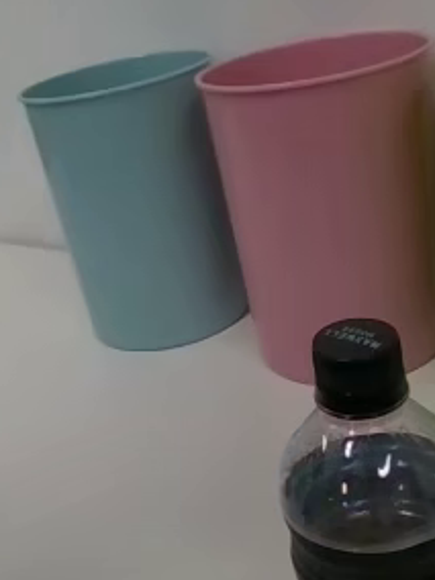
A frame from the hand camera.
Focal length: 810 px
Is it the spot at x=113, y=340 or the spot at x=170, y=542 that's farther from the camera?
Answer: spot at x=113, y=340
Is it the spot at x=309, y=378 or the spot at x=329, y=525 that's farther from the camera?
Answer: spot at x=309, y=378
Is it the spot at x=123, y=374 or the spot at x=31, y=45 that's farther from the camera?
Answer: spot at x=31, y=45
What's the camera depth reading for the spot at x=358, y=286, in inches? Roughly is fine. Leave out the unit.
Answer: 21
How far are the spot at x=170, y=542 and the spot at x=329, y=525 from each other, in inches? Roughly is fine. Leave out the unit.
Answer: 8
